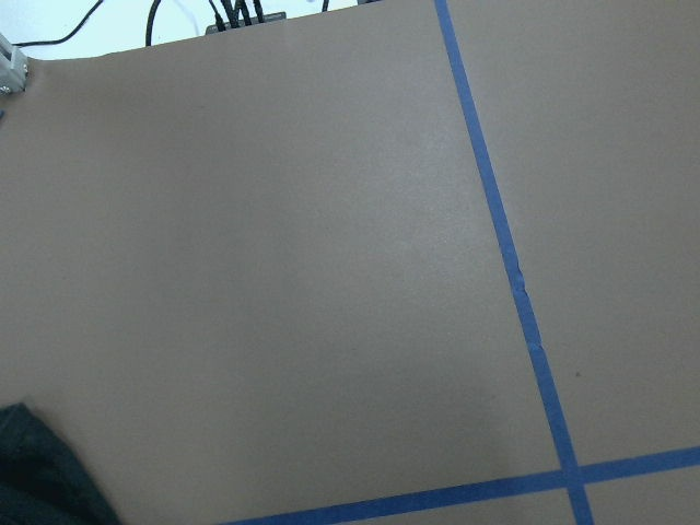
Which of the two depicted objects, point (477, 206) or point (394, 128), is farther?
point (394, 128)

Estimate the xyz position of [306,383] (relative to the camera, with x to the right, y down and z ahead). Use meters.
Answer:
(-0.029, 0.081, 0.333)

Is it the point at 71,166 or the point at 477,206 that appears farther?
the point at 71,166

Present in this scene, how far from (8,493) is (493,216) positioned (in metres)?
0.370

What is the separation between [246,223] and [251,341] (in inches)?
3.59

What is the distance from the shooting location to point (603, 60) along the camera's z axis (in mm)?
404

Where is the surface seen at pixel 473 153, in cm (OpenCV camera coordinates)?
(9.2, -8.2, 38.5)

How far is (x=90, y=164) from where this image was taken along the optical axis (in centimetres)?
41.6

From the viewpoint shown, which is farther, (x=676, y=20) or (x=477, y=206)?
(x=676, y=20)

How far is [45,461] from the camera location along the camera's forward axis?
32.8 centimetres

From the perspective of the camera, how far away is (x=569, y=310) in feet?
1.093

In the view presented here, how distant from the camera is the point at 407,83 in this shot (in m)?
0.415

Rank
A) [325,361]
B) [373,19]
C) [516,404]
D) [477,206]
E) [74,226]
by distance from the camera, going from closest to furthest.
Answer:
[516,404]
[325,361]
[477,206]
[74,226]
[373,19]

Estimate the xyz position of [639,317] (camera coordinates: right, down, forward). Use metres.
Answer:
(0.186, 0.037, 0.327)

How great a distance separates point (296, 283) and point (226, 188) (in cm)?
10.0

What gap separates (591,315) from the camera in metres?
0.331

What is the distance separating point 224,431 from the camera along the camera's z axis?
1.072ft

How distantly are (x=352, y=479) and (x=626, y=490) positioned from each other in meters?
0.159

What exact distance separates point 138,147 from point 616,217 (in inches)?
14.66

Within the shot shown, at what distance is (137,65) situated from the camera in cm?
45.0

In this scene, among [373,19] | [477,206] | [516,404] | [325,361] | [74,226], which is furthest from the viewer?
[373,19]

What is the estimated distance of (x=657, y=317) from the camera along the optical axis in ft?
1.069

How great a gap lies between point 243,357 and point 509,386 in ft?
0.575
